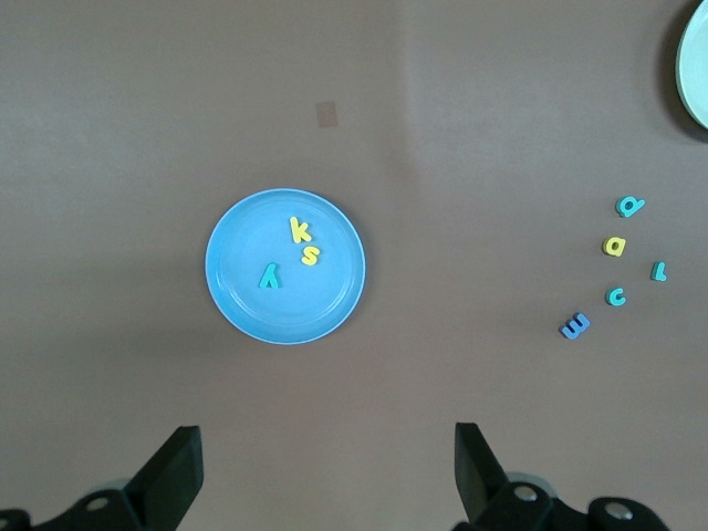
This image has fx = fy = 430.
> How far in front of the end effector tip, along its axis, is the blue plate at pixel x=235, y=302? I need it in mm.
386 millimetres
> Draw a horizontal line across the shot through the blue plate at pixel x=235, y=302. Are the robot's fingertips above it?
no
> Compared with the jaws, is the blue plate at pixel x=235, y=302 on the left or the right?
left
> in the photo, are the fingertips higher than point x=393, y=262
no
